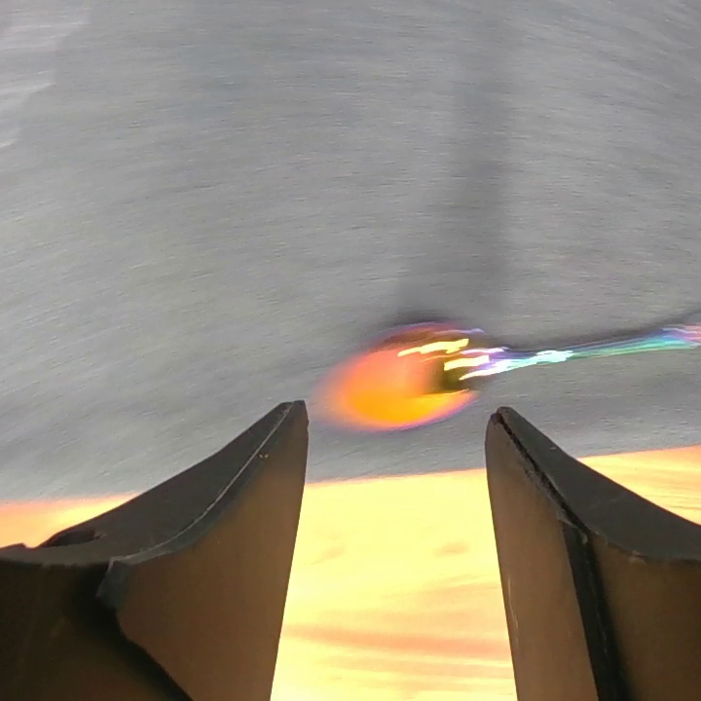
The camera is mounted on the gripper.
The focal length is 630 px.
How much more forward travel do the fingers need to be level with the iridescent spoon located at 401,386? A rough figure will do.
Approximately 5 cm.

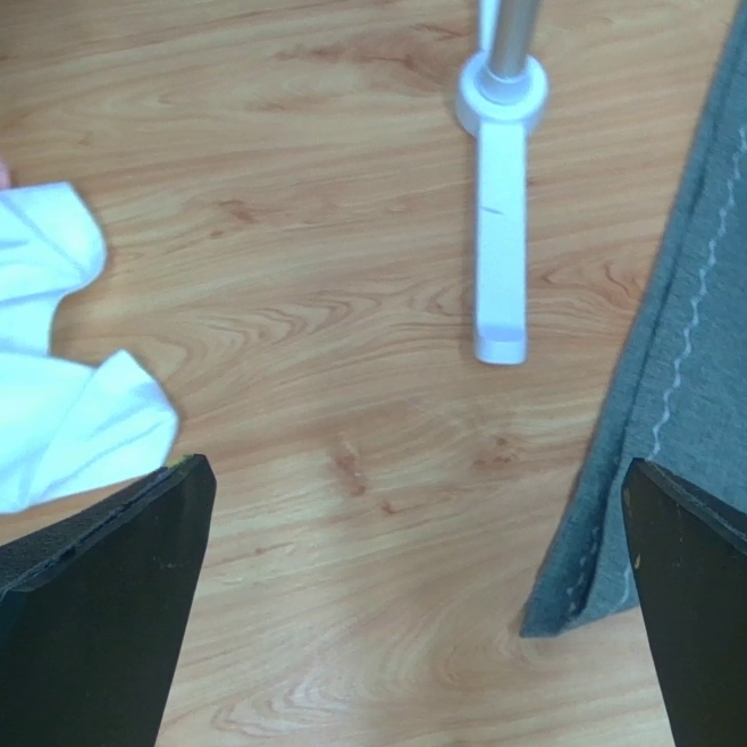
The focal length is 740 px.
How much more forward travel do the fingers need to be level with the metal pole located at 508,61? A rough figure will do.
Approximately 35 cm.

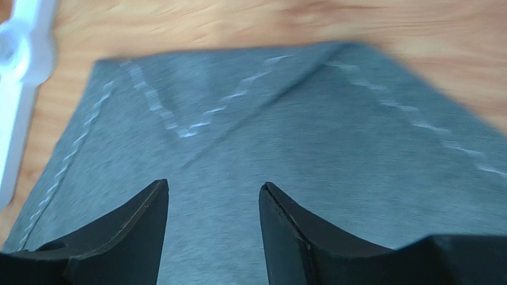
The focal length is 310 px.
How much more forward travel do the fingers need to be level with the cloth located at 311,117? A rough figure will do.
Approximately 8 cm.

